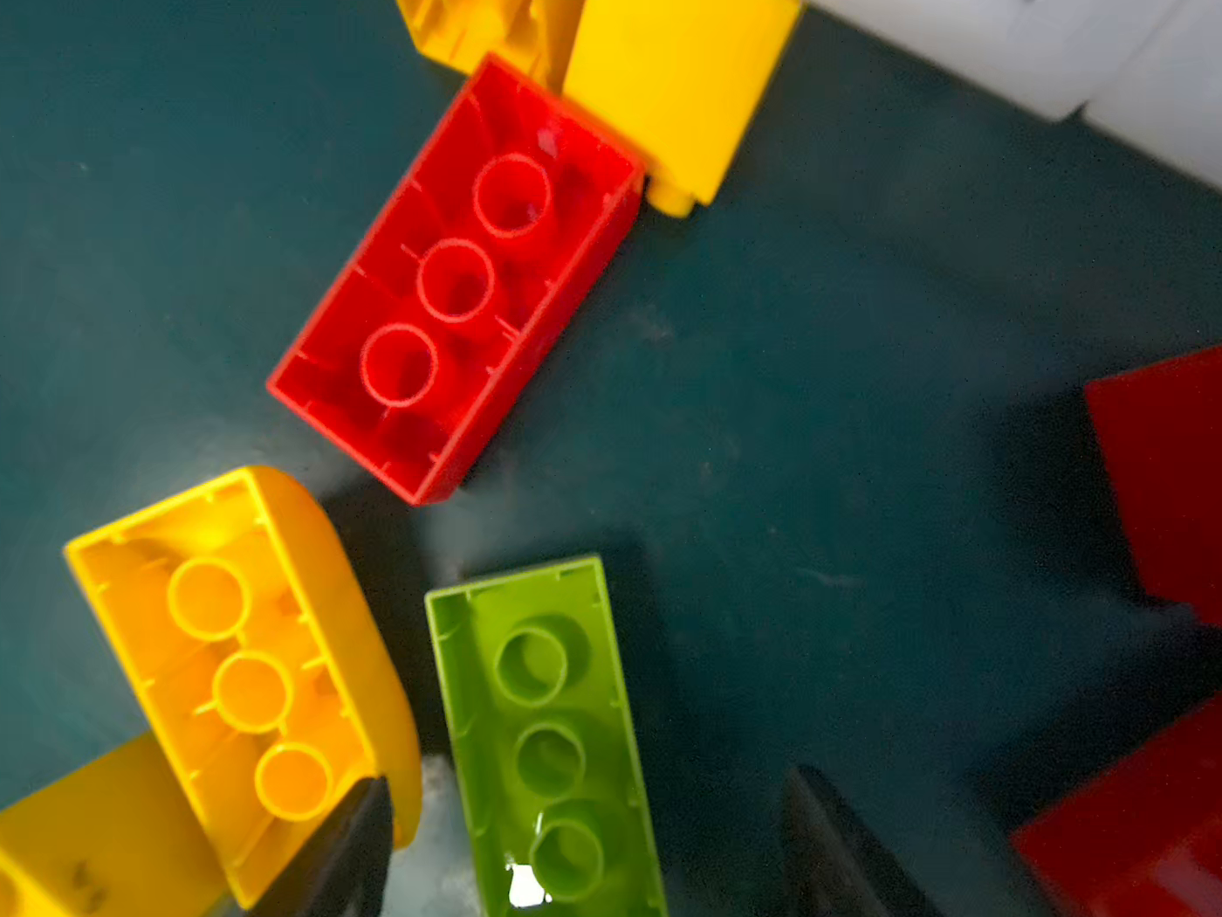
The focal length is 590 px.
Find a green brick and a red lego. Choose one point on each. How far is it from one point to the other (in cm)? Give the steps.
Green brick: pixel (521, 629), depth ≈ 10.3 cm
Red lego: pixel (492, 239), depth ≈ 10.0 cm
Offset in the image plane ≈ 6.3 cm
Depth offset = 10.3 − 10.0 = 0.3 cm
Straight-line distance = √(offset in the image plane² + depth offset²) = √(6.3² + 0.3²) = 6.3 cm
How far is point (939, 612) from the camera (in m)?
0.114
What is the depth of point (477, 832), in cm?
10.4
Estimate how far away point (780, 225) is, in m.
0.117
